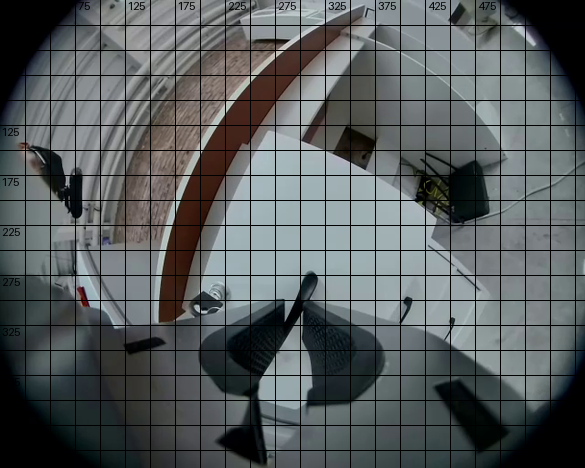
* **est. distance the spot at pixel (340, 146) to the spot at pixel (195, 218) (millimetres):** 790
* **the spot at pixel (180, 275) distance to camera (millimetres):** 181
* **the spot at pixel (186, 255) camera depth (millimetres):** 184
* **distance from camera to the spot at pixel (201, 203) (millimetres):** 175
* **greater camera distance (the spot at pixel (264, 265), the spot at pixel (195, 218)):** spot at pixel (195, 218)
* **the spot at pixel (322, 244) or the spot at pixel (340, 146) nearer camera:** spot at pixel (322, 244)
